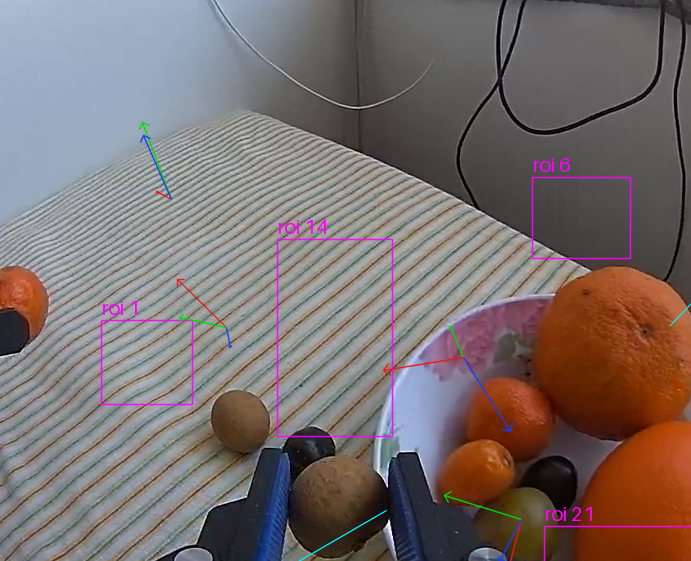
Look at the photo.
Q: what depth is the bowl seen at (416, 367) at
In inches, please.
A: Approximately 7.9 inches.
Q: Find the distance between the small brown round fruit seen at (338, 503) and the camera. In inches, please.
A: 4.1 inches or so.
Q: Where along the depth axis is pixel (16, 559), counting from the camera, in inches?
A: Roughly 6.2 inches.
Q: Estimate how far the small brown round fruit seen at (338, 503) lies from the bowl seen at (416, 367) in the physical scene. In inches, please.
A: Approximately 4.0 inches.
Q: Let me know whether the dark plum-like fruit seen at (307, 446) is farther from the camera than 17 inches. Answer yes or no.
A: No.
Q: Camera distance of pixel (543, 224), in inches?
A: I'd say 20.1 inches.
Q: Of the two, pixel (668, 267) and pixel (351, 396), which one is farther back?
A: Pixel (668, 267) is further.
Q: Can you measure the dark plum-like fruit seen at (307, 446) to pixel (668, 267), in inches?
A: About 16.5 inches.
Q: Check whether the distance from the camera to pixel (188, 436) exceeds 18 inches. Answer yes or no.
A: No.
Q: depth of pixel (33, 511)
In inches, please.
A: Somewhere near 7.0 inches.
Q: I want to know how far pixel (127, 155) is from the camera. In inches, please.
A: The camera is 17.2 inches from pixel (127, 155).
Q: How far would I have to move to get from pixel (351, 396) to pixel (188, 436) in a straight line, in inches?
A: Approximately 3.1 inches.
